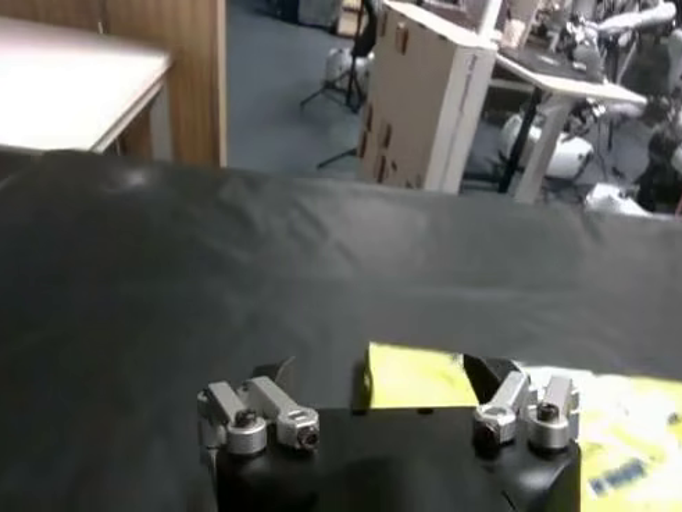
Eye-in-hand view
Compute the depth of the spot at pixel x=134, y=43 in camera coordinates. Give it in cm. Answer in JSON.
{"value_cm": 99.5}
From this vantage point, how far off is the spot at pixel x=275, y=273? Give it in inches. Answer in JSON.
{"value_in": 16.2}
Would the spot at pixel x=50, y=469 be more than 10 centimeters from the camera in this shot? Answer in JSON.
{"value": true}
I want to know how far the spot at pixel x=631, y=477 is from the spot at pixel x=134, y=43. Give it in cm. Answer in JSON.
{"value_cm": 112.2}
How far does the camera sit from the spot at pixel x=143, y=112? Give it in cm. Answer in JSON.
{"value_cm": 103.6}
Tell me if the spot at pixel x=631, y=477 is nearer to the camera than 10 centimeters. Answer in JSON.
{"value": false}
